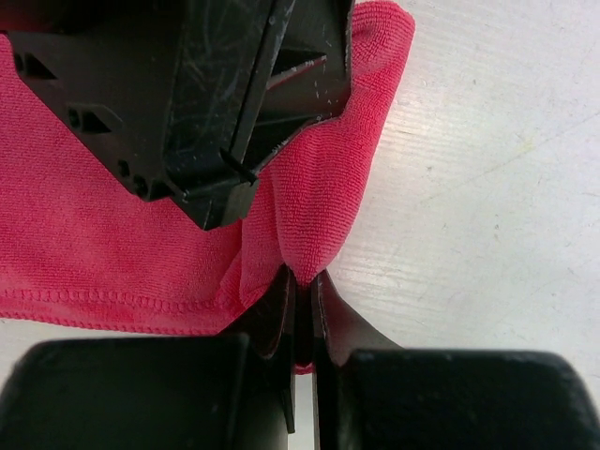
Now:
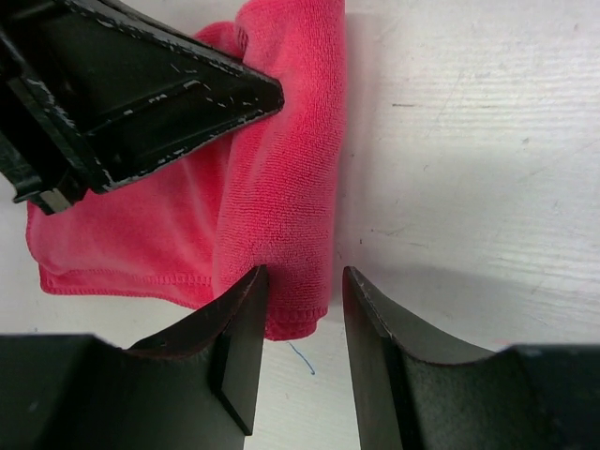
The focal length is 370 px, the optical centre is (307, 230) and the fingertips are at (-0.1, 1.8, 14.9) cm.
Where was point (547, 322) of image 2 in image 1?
[427, 325]
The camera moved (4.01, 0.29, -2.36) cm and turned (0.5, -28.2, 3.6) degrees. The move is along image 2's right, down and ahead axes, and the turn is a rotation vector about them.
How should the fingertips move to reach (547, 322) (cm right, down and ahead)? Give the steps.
In image 1: (427, 325)
Lens distortion: small
Corrected for the turn = (427, 325) rotated by (-0.5, 28.2, -3.6) degrees = (703, 347)
Parallax in x = 703 - 547 = 156 px
Pixels from centre = 703 - 307 = 396 px
Depth = (focal length · move right - pixels from centre · move ahead) / parallax = (370 · 4.01 - 396 · (-2.36)) / 156 = (1483.7 - (-934.56)) / 156 = 2418.26 / 156 = 15.5 cm
Right of the camera ≈ 10.2 cm
Down from the camera ≈ 3.9 cm
From the fingertips = (right, down, depth) - fingertips = (10.2, 3.9, 15.5) - (-0.1, 1.8, 14.9) = (10.3, 2.1, 0.6) cm
Between the fingers? no
